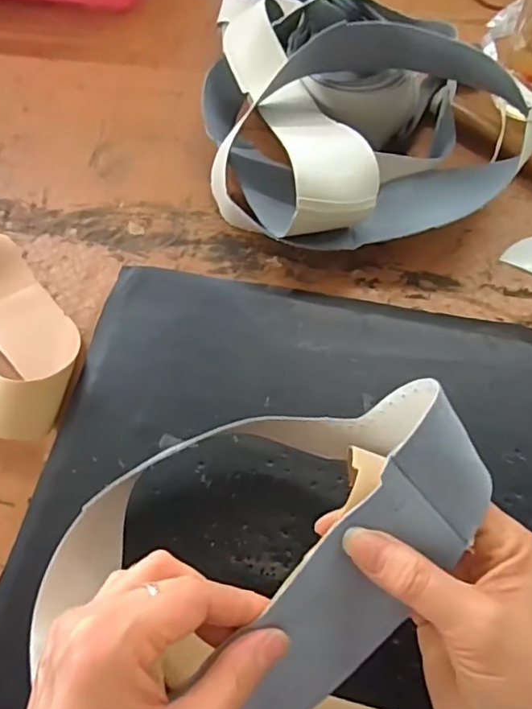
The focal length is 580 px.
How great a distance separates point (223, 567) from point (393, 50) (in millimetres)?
408

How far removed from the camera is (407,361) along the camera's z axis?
16.49 inches

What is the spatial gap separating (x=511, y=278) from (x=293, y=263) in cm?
18.1

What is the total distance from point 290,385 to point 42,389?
6.96 inches

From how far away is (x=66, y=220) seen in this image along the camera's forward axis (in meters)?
0.510

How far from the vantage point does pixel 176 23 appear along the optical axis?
0.633 meters

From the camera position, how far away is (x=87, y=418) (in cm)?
40.6

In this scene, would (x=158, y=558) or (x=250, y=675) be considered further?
(x=158, y=558)

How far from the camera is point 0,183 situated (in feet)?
1.733

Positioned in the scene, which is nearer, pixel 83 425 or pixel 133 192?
pixel 83 425

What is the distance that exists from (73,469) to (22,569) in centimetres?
6.7

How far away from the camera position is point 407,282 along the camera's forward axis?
47.7 centimetres

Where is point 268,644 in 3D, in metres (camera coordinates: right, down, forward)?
(0.001, 0.122, 0.246)

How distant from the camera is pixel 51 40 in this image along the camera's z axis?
628 millimetres

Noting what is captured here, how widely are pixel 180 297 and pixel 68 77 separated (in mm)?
308

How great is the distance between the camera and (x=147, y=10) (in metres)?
0.653

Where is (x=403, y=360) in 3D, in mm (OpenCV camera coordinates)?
(100, 5, 419)

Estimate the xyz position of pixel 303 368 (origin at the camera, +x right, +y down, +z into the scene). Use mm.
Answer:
(28, 11, 422)

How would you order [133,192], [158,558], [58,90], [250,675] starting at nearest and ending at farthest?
[250,675]
[158,558]
[133,192]
[58,90]

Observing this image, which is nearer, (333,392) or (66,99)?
(333,392)

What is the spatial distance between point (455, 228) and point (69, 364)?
0.337 m

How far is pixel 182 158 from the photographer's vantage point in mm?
539

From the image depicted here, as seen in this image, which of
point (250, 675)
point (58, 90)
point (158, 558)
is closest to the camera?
point (250, 675)
